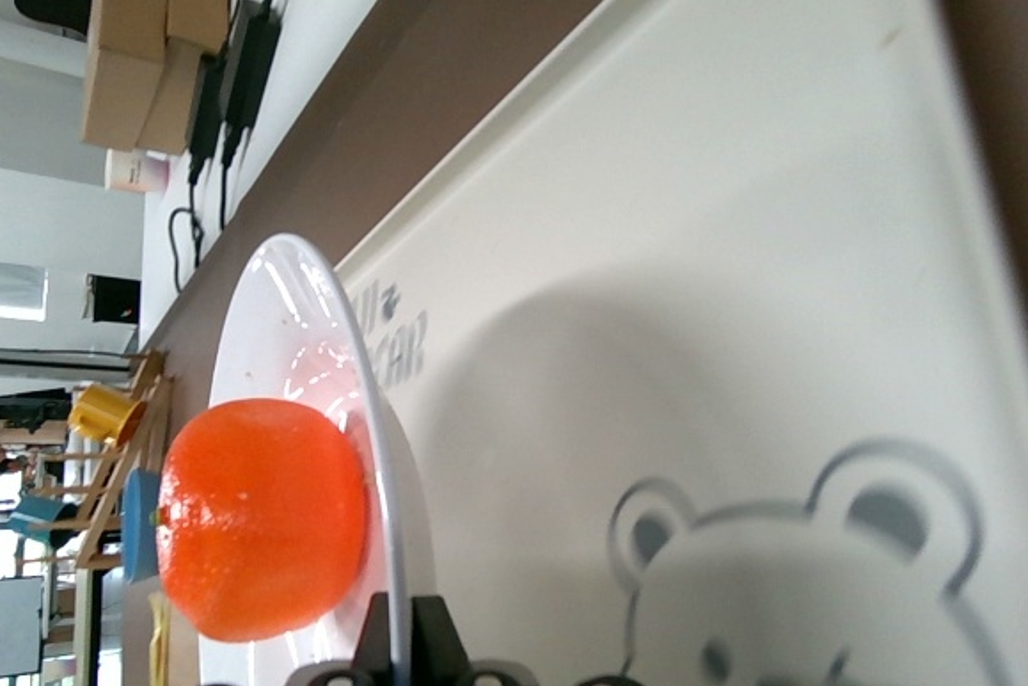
### How wide is the orange at pixel (260, 530), for grasping purposes?
0.059 m.

### What's the camera's distance to the orange at pixel (260, 530)?
0.192 m.

### Depth of the plate at pixel (292, 343) from the viewer?
0.246 m.

